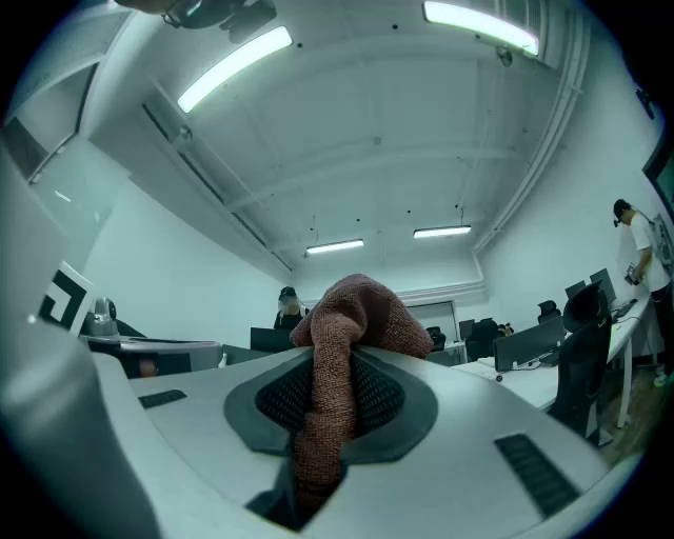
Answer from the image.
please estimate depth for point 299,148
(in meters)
2.00 m

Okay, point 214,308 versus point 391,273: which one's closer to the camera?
Point 214,308

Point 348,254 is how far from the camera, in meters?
4.38 m

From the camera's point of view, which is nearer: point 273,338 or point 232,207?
Point 273,338

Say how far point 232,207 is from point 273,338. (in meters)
2.71 m

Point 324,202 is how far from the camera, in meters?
2.93 m

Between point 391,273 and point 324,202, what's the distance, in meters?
2.37 m

